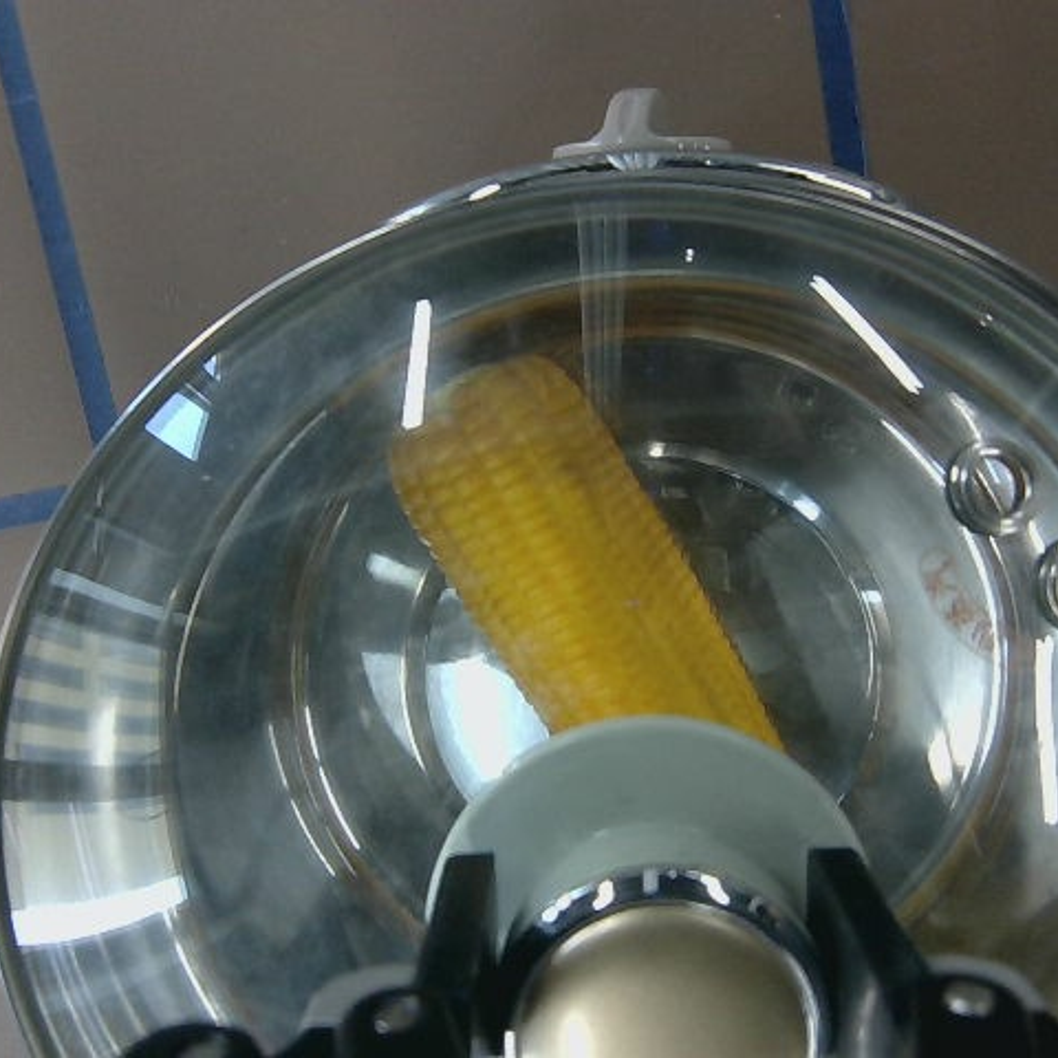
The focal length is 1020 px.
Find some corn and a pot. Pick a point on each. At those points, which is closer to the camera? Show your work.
Corn: at (516, 486), depth: about 22.6 cm
Pot: at (981, 571), depth: about 25.2 cm
Comparison: 22.6 < 25.2
Answer: corn
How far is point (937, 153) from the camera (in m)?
0.30
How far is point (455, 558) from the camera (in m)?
0.23
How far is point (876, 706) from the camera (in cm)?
28.1
